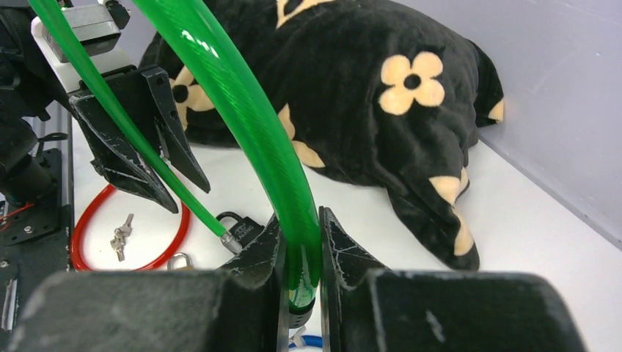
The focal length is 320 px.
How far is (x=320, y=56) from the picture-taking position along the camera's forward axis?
1.512ft

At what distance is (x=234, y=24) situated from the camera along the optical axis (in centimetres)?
51.0

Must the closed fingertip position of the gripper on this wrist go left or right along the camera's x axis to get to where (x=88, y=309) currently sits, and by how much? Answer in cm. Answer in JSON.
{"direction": "left", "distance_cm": 2.1}

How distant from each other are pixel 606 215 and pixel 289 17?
0.58m

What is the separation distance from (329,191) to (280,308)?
17.70 inches

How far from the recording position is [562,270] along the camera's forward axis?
0.43 m

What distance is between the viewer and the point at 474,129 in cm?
54.6

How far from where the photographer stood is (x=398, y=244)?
45.9 cm

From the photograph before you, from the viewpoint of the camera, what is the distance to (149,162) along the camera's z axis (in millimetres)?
284

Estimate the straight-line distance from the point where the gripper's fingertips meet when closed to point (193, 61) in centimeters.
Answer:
9.1

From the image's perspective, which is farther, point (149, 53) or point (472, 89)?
point (149, 53)

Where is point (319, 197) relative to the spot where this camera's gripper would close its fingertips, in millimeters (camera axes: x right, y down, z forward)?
(18, 17, 366)

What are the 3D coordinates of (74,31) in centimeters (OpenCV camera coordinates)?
(-16.4, -10.2, 22.0)

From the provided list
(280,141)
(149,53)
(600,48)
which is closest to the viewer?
(280,141)

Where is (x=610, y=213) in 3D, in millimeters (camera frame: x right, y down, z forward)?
(457, 55, 478)

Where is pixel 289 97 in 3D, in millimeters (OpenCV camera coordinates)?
(-31, -121, 485)

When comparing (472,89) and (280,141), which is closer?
(280,141)

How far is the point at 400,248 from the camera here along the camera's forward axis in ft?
1.49

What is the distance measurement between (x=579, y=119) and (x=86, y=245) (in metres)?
0.76

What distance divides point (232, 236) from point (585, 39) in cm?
55.8

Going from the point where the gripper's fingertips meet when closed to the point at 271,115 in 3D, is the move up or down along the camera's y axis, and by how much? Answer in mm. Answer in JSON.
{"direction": "up", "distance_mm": 33}

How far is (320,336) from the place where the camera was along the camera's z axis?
37.8 centimetres

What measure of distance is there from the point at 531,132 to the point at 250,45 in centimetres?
49.5

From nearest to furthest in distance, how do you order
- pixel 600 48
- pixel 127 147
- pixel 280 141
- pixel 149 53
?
1. pixel 280 141
2. pixel 127 147
3. pixel 600 48
4. pixel 149 53

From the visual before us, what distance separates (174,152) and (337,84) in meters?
0.25

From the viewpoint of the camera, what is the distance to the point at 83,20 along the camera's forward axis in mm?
223

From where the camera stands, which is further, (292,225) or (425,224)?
(425,224)
